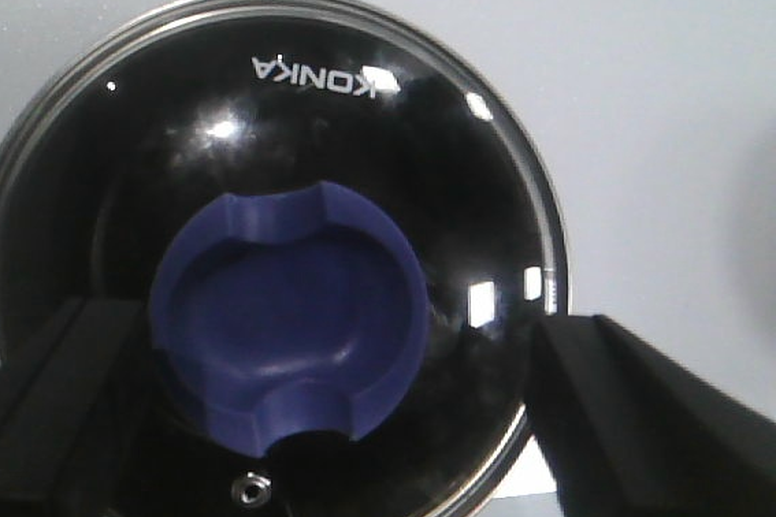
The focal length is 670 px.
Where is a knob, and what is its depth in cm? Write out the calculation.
Position in the image: (290, 312)
Edge pixels: (268, 196), (310, 430)
Span in the image = √((310 − 268)² + (430 − 196)²) = 238 px
True span ≈ 5.3 cm
Depth = focal length × true span / span in the image = 670 × 5.3 / 238 = 14.9 cm
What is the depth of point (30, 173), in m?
0.191
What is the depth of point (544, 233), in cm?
20.3
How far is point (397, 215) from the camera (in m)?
0.191
